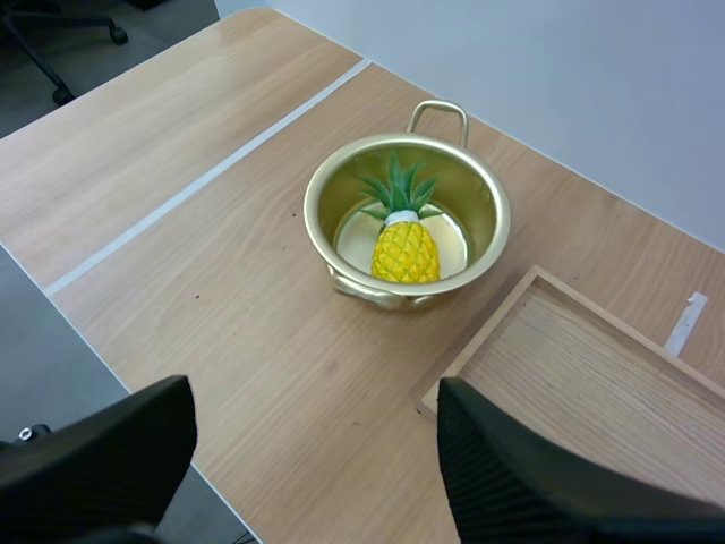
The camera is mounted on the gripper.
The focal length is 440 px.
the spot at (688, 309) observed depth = 38 centimetres
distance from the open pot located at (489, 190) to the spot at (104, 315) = 35 centimetres
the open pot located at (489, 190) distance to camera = 37 centimetres
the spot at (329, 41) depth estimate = 58 centimetres
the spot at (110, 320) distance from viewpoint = 38 centimetres
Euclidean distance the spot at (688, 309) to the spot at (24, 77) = 199 centimetres
